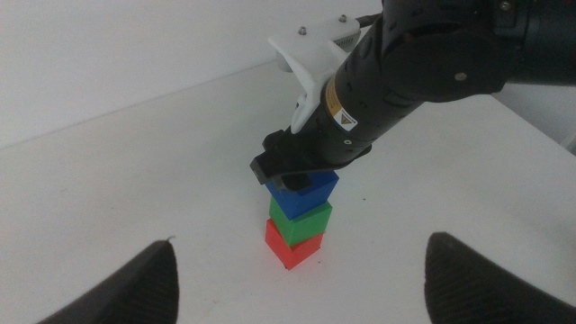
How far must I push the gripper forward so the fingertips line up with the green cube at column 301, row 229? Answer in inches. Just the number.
11.3

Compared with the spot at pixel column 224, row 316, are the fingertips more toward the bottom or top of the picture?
top

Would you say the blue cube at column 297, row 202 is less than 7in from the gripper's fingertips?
nope

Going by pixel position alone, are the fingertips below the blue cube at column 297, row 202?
yep

